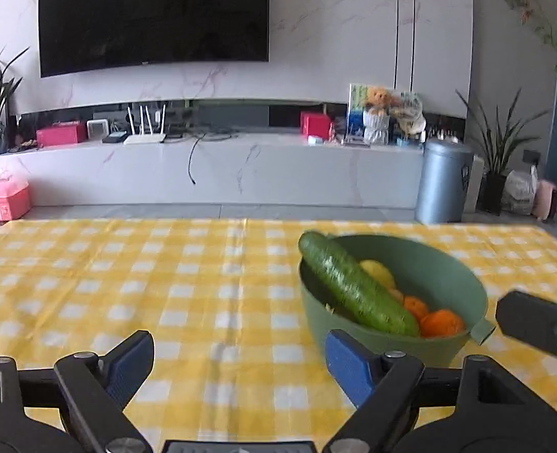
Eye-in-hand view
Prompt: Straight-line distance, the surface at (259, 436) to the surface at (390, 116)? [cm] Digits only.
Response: 192.1

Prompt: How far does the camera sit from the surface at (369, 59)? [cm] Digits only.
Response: 186.3

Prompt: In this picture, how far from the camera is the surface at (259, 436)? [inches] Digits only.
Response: 10.7

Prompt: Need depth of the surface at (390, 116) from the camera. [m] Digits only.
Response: 1.928

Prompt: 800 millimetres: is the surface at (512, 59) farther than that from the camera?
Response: yes

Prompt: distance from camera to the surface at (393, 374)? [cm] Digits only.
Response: 8.9

